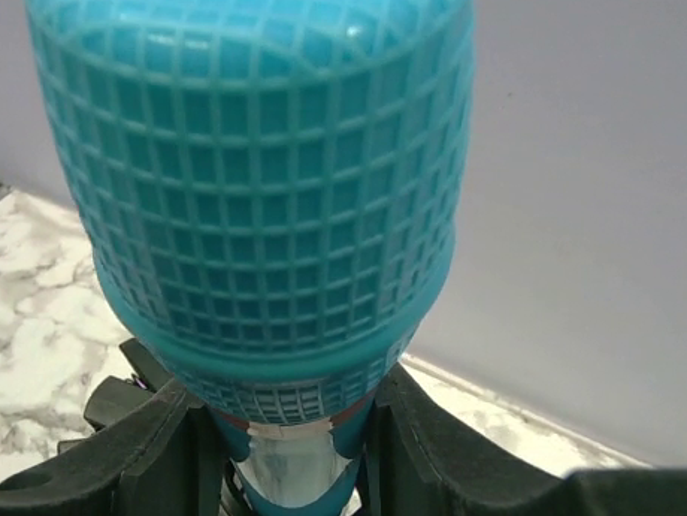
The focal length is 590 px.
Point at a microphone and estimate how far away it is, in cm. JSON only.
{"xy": [256, 90], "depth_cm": 5.0}
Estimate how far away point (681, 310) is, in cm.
38.6
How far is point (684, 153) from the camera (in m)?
0.319
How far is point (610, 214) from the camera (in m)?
0.365
